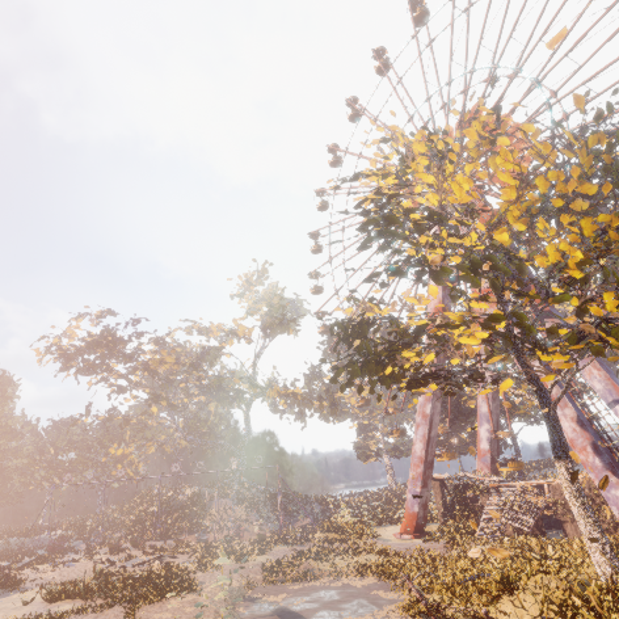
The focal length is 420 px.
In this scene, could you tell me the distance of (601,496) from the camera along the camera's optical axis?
2412 centimetres

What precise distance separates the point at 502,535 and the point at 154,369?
127 ft

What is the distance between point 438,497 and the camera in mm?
32453

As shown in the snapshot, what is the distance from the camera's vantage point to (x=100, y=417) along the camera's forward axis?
166 ft

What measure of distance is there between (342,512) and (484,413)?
14.3 meters

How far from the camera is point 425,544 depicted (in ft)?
87.8

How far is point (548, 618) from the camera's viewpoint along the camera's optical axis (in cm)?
1219

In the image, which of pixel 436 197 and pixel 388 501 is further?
pixel 388 501

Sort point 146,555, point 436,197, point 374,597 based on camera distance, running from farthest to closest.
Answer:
point 146,555
point 374,597
point 436,197

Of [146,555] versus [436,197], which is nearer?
[436,197]

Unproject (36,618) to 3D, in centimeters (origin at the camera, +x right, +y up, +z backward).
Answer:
(-1076, -1216, -1501)

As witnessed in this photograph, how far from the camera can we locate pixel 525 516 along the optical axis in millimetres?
25648

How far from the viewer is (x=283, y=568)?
72.6 feet

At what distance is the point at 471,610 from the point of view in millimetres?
13242

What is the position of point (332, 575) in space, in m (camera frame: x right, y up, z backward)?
(1.12, -14.43, -22.28)

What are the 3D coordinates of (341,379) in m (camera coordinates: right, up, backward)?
(4.85, -11.85, -69.35)

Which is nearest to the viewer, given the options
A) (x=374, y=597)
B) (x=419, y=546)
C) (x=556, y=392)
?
(x=374, y=597)

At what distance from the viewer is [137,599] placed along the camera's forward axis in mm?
17743

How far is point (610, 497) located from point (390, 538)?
15.3 meters

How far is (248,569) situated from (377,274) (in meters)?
18.9

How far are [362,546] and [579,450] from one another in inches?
522

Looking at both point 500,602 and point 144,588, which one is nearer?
point 500,602

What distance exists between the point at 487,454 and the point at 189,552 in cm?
2520
